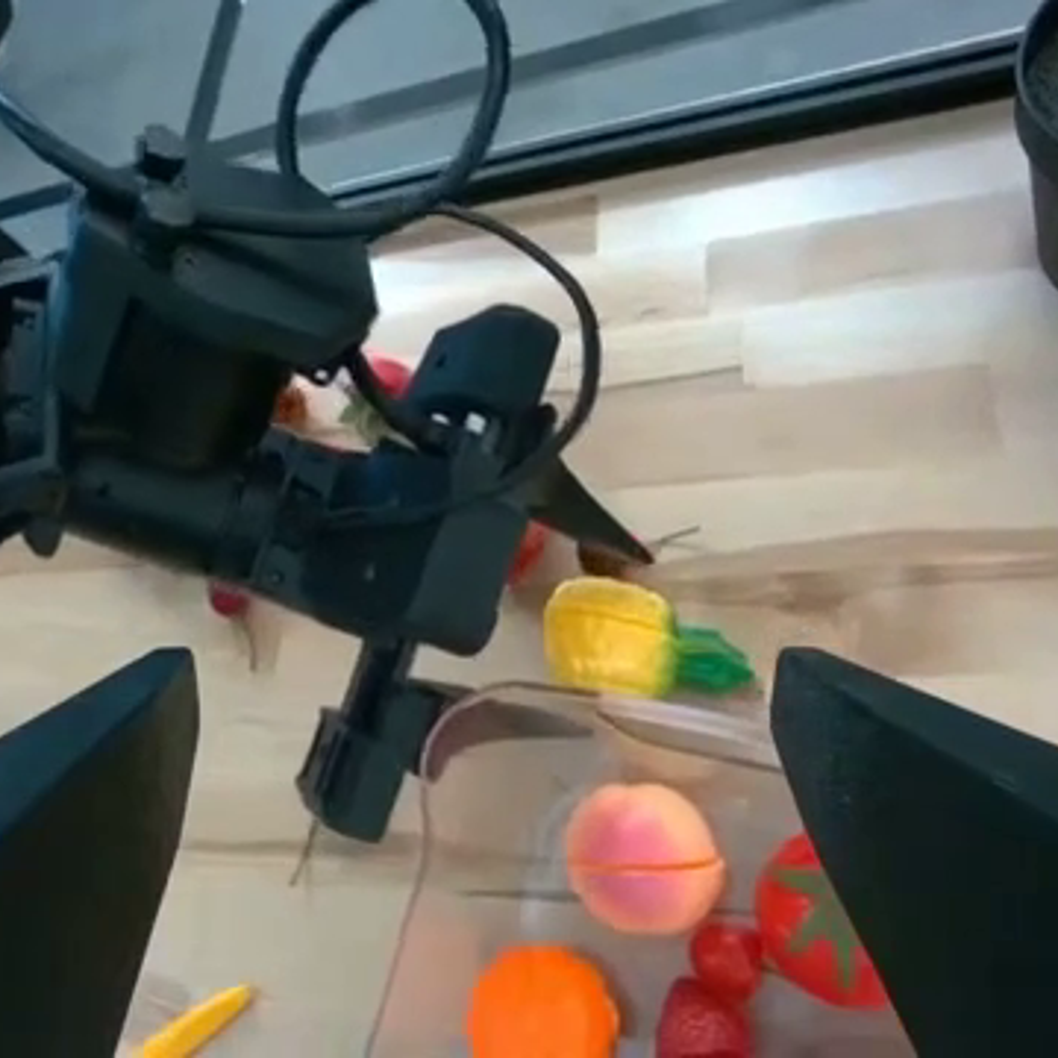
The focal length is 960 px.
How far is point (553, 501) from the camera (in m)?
0.343
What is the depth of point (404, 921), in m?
0.391
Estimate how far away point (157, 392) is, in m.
0.248
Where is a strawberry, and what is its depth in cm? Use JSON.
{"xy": [724, 950], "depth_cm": 32.5}
